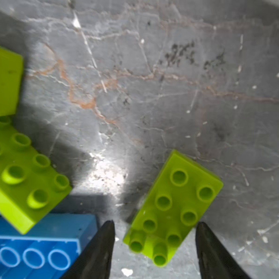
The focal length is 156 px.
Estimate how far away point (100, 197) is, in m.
0.103
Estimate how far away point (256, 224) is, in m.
0.097
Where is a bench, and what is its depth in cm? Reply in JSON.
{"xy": [256, 121], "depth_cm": 8.4}
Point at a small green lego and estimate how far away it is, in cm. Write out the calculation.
Location: (174, 205)
Edges: (144, 255), (199, 165)
Span in pixels = √((199 − 144)² + (255 − 165)²) = 105 px
True span ≈ 6.3 cm
Distance from the camera = focal length × true span / span in pixels = 156 × 6.3 / 105 = 9.4 cm
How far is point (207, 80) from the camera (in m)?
0.082
